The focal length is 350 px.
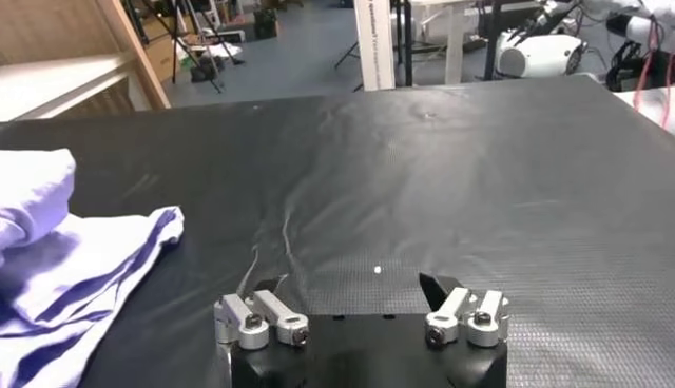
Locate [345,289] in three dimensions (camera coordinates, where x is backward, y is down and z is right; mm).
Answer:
(-271, 70, 5)

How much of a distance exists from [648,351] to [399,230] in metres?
0.181

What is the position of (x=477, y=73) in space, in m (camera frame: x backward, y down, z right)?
(-2.606, -0.951, 1.042)

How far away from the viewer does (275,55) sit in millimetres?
4002

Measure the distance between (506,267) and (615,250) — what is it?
8.4 centimetres

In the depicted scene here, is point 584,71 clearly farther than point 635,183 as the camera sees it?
Yes

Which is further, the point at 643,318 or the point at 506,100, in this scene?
the point at 506,100

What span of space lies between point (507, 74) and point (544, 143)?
8.021ft

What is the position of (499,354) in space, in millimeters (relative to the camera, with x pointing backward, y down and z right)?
(-139, 62, 64)

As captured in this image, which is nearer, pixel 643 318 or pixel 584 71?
pixel 643 318

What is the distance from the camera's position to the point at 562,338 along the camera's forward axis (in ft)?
0.714

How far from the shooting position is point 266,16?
4776 mm

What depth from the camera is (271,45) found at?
4.349m

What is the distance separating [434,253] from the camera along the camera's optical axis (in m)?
0.287

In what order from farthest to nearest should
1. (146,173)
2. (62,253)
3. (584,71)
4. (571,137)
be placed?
1. (584,71)
2. (146,173)
3. (571,137)
4. (62,253)

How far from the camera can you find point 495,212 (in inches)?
12.43

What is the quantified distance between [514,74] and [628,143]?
2401 millimetres

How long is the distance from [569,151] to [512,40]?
69.68 inches

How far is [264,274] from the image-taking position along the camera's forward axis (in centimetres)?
29.4

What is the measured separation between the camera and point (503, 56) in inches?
95.48

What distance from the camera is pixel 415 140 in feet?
1.421

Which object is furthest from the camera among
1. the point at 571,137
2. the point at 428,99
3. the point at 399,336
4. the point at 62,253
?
the point at 428,99

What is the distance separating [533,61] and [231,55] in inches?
119.46
